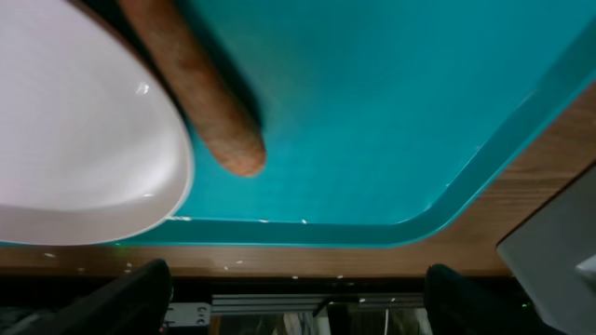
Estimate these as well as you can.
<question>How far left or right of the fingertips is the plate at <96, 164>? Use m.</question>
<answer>Estimate: 0.121 meters to the left.</answer>
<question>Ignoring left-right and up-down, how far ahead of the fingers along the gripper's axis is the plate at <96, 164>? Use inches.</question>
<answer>About 3.6 inches along the axis.</answer>
